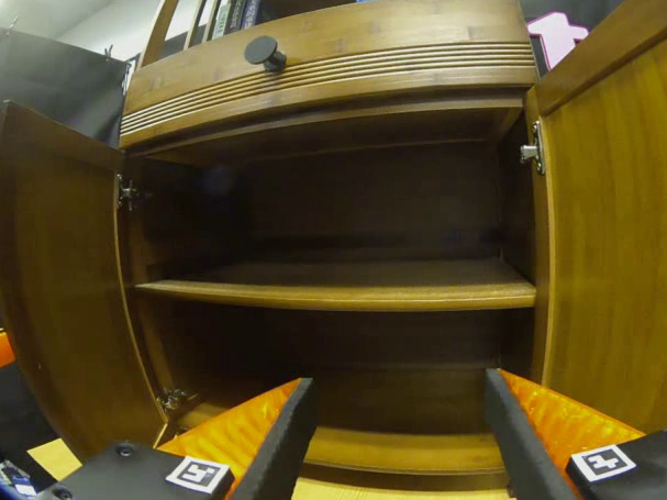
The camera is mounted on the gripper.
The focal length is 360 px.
Tell me the distance from the camera to the shoe cabinet located at (343, 79). Report lengths in centimeters. 33.4
Tell me the distance from the camera to the spot at (92, 214). Report lengths in centimeters. 40.6
Tell me the distance from the camera to the spot at (454, 34). Report lengths in centimeters. 29.4
